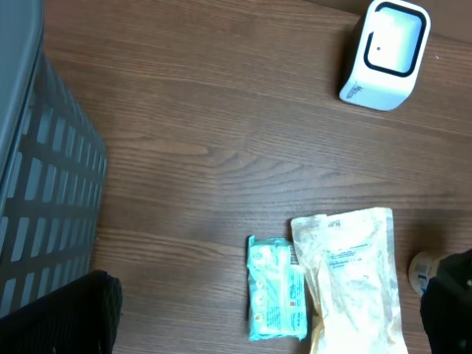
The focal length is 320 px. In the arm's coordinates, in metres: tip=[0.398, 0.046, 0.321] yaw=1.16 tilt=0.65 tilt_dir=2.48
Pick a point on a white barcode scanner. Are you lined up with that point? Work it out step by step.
White barcode scanner: at (390, 32)
Going straight down, the gripper lands at: (220, 244)
Error right in the image ≈ 0.207 m
Error up in the image ≈ 0.274 m
Image right, in the arm's axes = (cos(yaw), sin(yaw)) = (cos(1.16), sin(1.16)) = (0.399, 0.917)
Image up, in the arm's axes = (-sin(yaw), cos(yaw)) = (-0.917, 0.399)
Move = error right · image right + error up · image up = 0.207 · (0.399, 0.917) + 0.274 · (-0.917, 0.399) = (-0.169, 0.299) m
New position = tip + move = (0.398, 0.046) + (-0.169, 0.299) = (0.229, 0.345) m
Distance to move = √((-0.169)² + 0.299²) = 0.343 m
Lined up (within 0.02 m)? 0.343 ≥ 0.02, so no
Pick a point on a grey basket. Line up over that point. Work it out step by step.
Grey basket: at (29, 148)
Going straight down, the gripper lands at: (220, 244)
Error right in the image ≈ -0.120 m
Error up in the image ≈ 0.063 m
Image right, in the arm's axes = (cos(yaw), sin(yaw)) = (cos(1.16), sin(1.16)) = (0.399, 0.917)
Image up, in the arm's axes = (-sin(yaw), cos(yaw)) = (-0.917, 0.399)
Move = error right · image right + error up · image up = -0.120 · (0.399, 0.917) + 0.063 · (-0.917, 0.399) = (-0.106, -0.085) m
New position = tip + move = (0.398, 0.046) + (-0.106, -0.085) = (0.292, -0.039) m
Distance to move = √((-0.106)² + (-0.085)²) = 0.136 m
Lined up before moving (within 0.02 m)? 0.136 ≥ 0.02, so no
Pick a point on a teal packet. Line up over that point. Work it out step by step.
Teal packet: at (277, 311)
Going straight down, the gripper lands at: (220, 244)
Error right in the image ≈ 0.071 m
Error up in the image ≈ -0.077 m
Image right, in the arm's axes = (cos(yaw), sin(yaw)) = (cos(1.16), sin(1.16)) = (0.399, 0.917)
Image up, in the arm's axes = (-sin(yaw), cos(yaw)) = (-0.917, 0.399)
Move = error right · image right + error up · image up = 0.071 · (0.399, 0.917) + (-0.077) · (-0.917, 0.399) = (0.099, 0.034) m
New position = tip + move = (0.398, 0.046) + (0.099, 0.034) = (0.497, 0.080) m
Distance to move = √(0.099² + 0.034²) = 0.105 m
Lined up before moving (within 0.02 m)? 0.105 ≥ 0.02, so no
